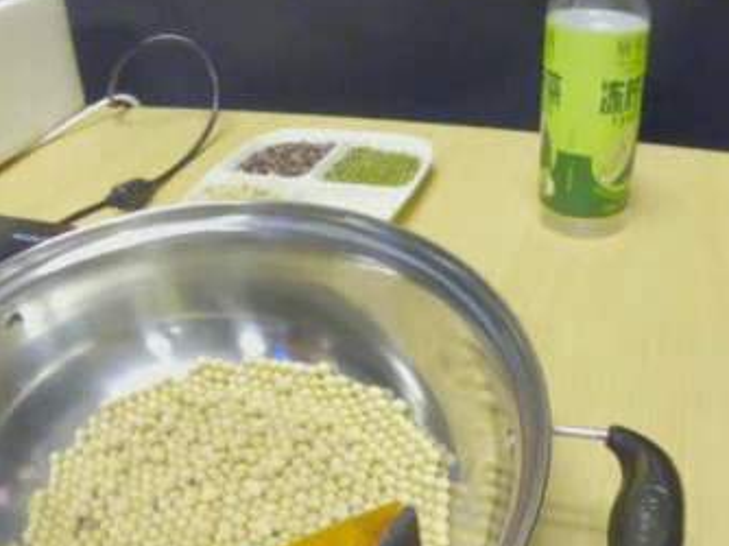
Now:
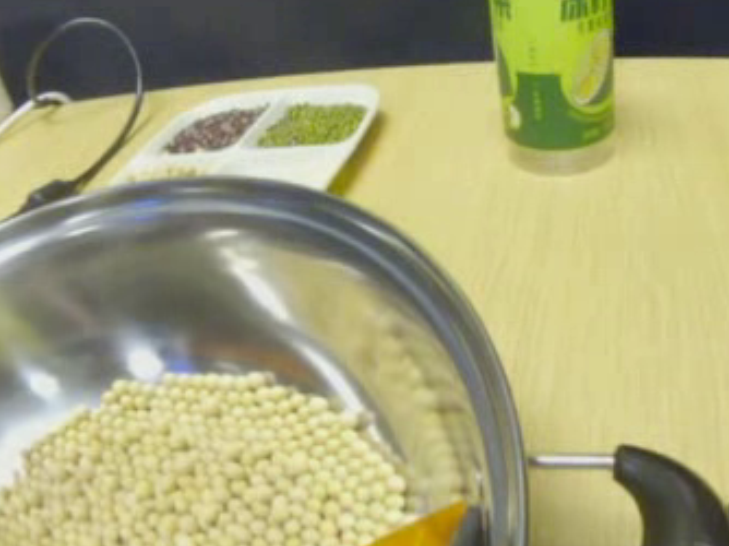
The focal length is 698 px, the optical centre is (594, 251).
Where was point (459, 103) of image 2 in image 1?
[501, 166]
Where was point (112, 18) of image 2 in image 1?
[197, 39]
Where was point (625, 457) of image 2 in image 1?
[615, 432]
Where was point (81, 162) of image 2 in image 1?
[158, 165]
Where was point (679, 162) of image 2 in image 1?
[679, 238]
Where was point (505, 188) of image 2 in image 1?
[533, 243]
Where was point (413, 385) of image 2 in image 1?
[476, 387]
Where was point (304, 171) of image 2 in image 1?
[370, 206]
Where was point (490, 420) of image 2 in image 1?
[529, 419]
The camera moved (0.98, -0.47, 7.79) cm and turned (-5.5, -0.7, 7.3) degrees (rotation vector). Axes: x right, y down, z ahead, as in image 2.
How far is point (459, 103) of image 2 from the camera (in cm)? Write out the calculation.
Match in image 1: (501, 166)
Lens distortion: too large to triangulate
Depth: about 45.1 cm
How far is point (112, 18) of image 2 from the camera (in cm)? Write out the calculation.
Match in image 1: (197, 39)
Lens distortion: too large to triangulate
Depth: about 55.2 cm
